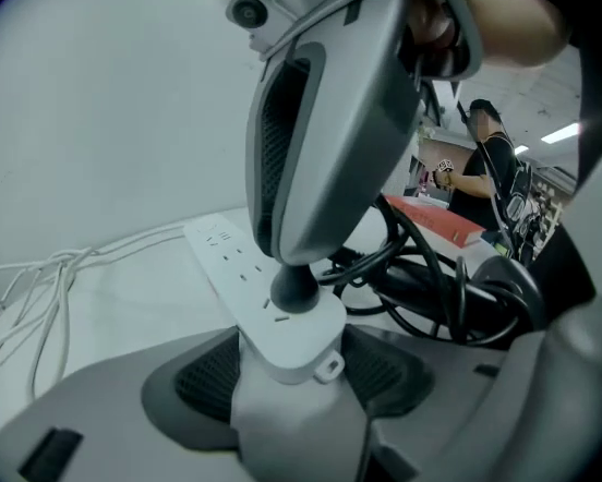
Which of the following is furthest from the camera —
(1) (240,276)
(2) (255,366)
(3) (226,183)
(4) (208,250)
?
(3) (226,183)

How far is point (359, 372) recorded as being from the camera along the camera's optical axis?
0.051 metres

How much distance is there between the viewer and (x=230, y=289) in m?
0.098

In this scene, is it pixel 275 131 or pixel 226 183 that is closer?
pixel 275 131

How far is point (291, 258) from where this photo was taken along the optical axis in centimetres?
7.3

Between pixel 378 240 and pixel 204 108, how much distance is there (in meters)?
0.389

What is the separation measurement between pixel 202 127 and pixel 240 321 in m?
0.337

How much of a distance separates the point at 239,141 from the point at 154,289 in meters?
0.316

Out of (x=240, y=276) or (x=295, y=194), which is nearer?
(x=295, y=194)

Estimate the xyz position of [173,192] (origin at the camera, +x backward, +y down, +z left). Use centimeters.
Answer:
(-24.9, -9.3, 23.2)

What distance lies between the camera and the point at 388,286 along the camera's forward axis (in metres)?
0.086

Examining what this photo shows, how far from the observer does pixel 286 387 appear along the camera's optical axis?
0.076m

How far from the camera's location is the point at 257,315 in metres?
0.074

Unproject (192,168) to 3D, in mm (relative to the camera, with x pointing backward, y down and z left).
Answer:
(-258, -139, 200)

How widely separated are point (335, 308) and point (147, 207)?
1.105ft

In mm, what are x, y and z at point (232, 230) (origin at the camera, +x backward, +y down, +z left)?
(-164, -11, 71)

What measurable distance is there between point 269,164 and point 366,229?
0.252 meters

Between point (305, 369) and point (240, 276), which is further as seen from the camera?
point (240, 276)

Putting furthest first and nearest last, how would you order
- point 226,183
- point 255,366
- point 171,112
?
1. point 226,183
2. point 171,112
3. point 255,366

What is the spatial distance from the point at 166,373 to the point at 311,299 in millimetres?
58

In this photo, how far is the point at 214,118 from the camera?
248mm

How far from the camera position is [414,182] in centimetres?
110.5

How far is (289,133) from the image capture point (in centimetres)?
9.6
